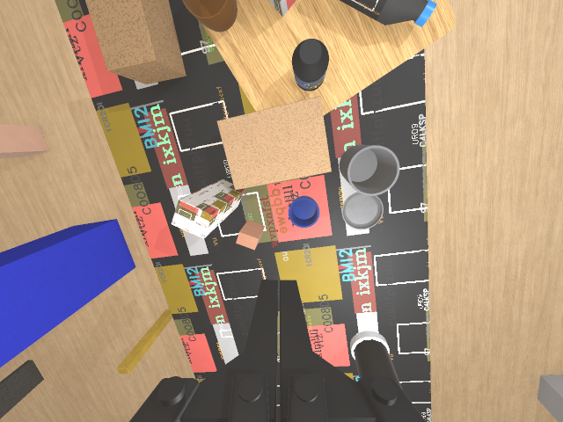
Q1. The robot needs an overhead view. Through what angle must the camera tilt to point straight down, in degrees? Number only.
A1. 18

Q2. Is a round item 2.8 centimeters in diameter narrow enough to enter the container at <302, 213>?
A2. Yes.

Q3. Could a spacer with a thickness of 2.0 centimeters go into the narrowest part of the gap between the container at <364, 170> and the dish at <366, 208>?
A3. No.

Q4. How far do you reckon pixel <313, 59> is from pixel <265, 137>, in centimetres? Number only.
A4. 13.3

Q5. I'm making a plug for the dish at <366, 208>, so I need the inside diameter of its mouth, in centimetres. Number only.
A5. 7.7

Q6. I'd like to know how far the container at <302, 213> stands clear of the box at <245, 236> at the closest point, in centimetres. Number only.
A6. 6.5

